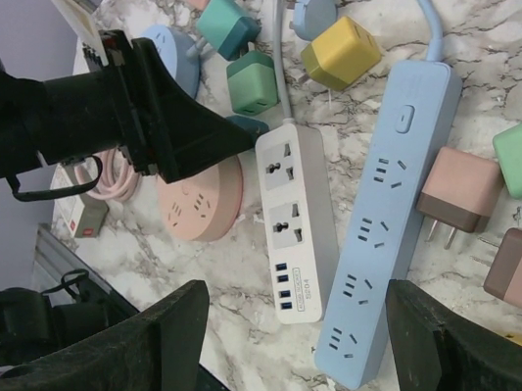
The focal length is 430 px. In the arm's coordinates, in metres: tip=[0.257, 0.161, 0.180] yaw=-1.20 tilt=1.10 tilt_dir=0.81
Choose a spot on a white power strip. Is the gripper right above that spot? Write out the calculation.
White power strip: at (301, 235)
Where the gripper would land: (467, 272)
Error right in the image ≈ -0.118 m
Error up in the image ≈ 0.028 m
Image right, in the arm's axes = (cos(yaw), sin(yaw)) = (cos(-1.20), sin(-1.20)) = (0.362, -0.932)
Image up, in the arm's axes = (-sin(yaw), cos(yaw)) = (0.932, 0.362)
Move = error right × image right + error up × image up = -0.118 × (0.362, -0.932) + 0.028 × (0.932, 0.362) = (-0.017, 0.120) m
New position = tip + move = (0.257, 0.161) + (-0.017, 0.120) = (0.240, 0.281) m
Length of the move = √((-0.017)² + 0.120²) = 0.121 m
Lined up (within 0.02 m)? 0.121 ≥ 0.02, so no
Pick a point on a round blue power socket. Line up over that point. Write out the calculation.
Round blue power socket: at (174, 42)
Where the gripper would land: (467, 272)
Error right in the image ≈ -0.288 m
Error up in the image ≈ 0.240 m
Image right, in the arm's axes = (cos(yaw), sin(yaw)) = (cos(-1.20), sin(-1.20)) = (0.362, -0.932)
Image up, in the arm's axes = (-sin(yaw), cos(yaw)) = (0.932, 0.362)
Move = error right × image right + error up × image up = -0.288 × (0.362, -0.932) + 0.240 × (0.932, 0.362) = (0.119, 0.355) m
New position = tip + move = (0.257, 0.161) + (0.119, 0.355) = (0.376, 0.516) m
Length of the move = √(0.119² + 0.355²) = 0.374 m
Lined up already (within 0.02 m)? 0.374 ≥ 0.02, so no
